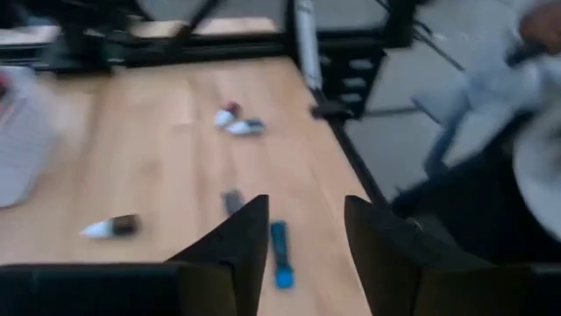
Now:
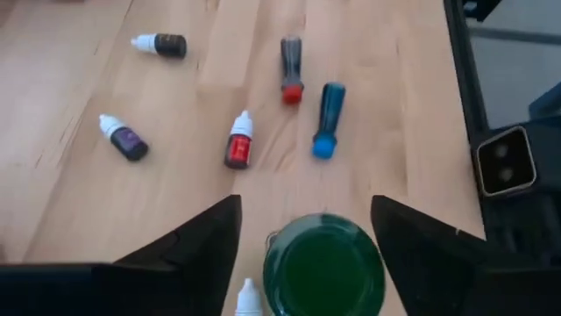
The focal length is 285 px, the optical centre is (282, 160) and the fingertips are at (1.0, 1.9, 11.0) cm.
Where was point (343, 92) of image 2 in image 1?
[285, 227]
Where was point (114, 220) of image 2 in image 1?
out of view
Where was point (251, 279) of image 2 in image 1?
out of view
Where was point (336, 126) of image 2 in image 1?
[287, 257]
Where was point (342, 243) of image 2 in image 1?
out of view
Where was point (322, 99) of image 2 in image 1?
[272, 237]
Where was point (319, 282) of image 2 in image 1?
out of view
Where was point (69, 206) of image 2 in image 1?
out of view
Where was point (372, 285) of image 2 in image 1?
out of view
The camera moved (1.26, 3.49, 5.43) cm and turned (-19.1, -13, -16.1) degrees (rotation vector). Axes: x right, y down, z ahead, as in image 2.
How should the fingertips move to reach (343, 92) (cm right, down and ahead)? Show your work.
Match in image 1: (285, 227)
Lens distortion: small
With the camera's turn undone = (285, 227) rotated by (19.1, 13, 16.1) degrees = (344, 139)
Shift in y = 139 - 92 = 47 px
Pixels from centre = 139 - 160 = -21 px
Depth = (focal length · move down - pixels from centre · move ahead) / shift = (285 · 3.49 - (-21) · 5.43) / 47 = (994.65 - (-114.03)) / 47 = 1108.68 / 47 = 23.6 cm
Right of the camera = (x - centre x) · depth / focal length = (343 - 282) · 23.6 / 285 = 5.1 cm
Down from the camera = (y - centre y) · depth / focal length = (92 - 160) · 23.6 / 285 = -5.6 cm
Offset = (right, down, depth) - fingertips = (5.1, -5.6, 23.6) - (1.0, 1.9, 11.0) = (4.1, -7.5, 12.6) cm
Is that point where the fingertips would close? no
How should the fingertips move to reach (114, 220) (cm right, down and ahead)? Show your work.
Match in image 1: out of view, so can't triangulate
Estimated depth ≈ 21.0 cm
Right of the camera = (x - centre x) · depth / focal length = (114 - 282) · 21.0 / 285 = -12.4 cm
Down from the camera = (y - centre y) · depth / focal length = (220 - 160) · 21.0 / 285 = 4.4 cm
Offset = (right, down, depth) - fingertips = (-12.4, 4.4, 21.0) - (1.0, 1.9, 11.0) = (-13.4, 2.5, 10.0) cm
Is that point where the fingertips would close? no
